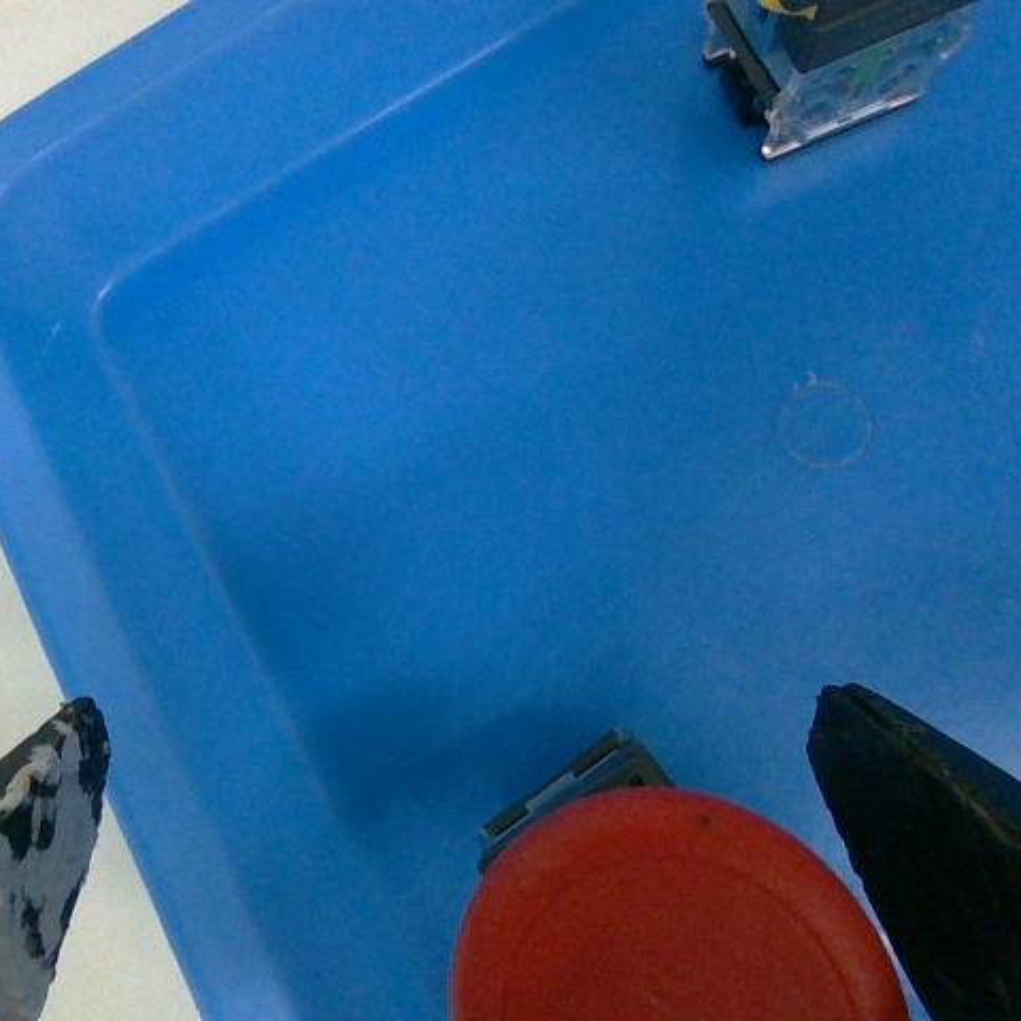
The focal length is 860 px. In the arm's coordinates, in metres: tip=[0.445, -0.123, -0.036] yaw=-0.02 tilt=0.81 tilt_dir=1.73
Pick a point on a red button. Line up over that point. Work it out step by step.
Red button: at (662, 909)
Going straight down, the gripper lands at: (498, 736)
Offset right in the image ≈ 0.018 m
Offset up in the image ≈ -0.016 m
Image right, in the arm's axes = (cos(yaw), sin(yaw)) = (cos(-0.02), sin(-0.02)) = (1.000, -0.020)
Image up, in the arm's axes = (-sin(yaw), cos(yaw)) = (0.020, 1.000)
Move = offset right · image right + offset up · image up = 0.018 · (1.000, -0.020) + (-0.016) · (0.020, 1.000) = (0.018, -0.016) m
Target = tip + move = (0.445, -0.123) + (0.018, -0.016) = (0.463, -0.139) m
Distance to move = √(0.018² + (-0.016)²) = 0.024 m
Already lined up (within 0.02 m)? 0.024 ≥ 0.02, so no
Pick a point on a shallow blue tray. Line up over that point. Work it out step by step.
Shallow blue tray: at (330, 381)
Going straight down, the gripper lands at: (498, 736)
Offset right in the image ≈ -0.028 m
Offset up in the image ≈ 0.067 m
Image right, in the arm's axes = (cos(yaw), sin(yaw)) = (cos(-0.02), sin(-0.02)) = (1.000, -0.020)
Image up, in the arm's axes = (-sin(yaw), cos(yaw)) = (0.020, 1.000)
Move = offset right · image right + offset up · image up = -0.028 · (1.000, -0.020) + 0.067 · (0.020, 1.000) = (-0.027, 0.068) m
Target = tip + move = (0.445, -0.123) + (-0.027, 0.068) = (0.418, -0.055) m
Distance to move = √((-0.027)² + 0.068²) = 0.073 m
Already lined up (within 0.02 m)? 0.073 ≥ 0.02, so no
